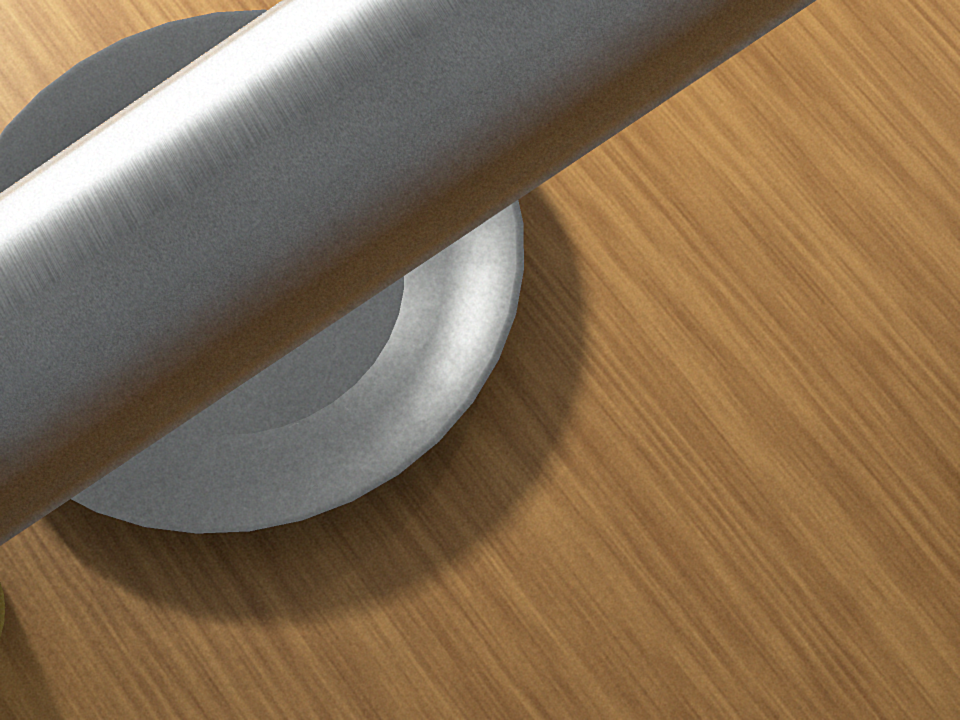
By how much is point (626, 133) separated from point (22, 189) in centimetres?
50.1

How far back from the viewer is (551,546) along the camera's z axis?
0.95 metres

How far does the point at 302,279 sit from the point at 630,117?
0.238 feet

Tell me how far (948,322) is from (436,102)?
489 mm

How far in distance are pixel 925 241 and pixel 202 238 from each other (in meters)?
0.51

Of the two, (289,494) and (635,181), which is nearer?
(289,494)

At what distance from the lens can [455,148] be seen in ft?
1.72

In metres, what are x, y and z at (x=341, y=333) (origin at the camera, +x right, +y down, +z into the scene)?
(-0.050, -0.010, 0.989)

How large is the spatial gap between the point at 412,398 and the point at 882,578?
6.88 inches

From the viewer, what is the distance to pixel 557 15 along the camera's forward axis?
1.694 feet

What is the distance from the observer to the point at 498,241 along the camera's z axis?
0.98 meters

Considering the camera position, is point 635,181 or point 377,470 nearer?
point 377,470

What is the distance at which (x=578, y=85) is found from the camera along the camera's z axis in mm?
523

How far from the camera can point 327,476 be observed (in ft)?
3.12

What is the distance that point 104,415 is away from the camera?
0.54m

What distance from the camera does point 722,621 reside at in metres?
0.93

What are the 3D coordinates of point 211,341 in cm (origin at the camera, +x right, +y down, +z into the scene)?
(-5.2, -0.4, 53.3)

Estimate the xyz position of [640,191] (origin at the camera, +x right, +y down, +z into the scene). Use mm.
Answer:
(59, -62, 1007)

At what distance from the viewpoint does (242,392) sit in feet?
3.22

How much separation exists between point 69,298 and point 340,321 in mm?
465
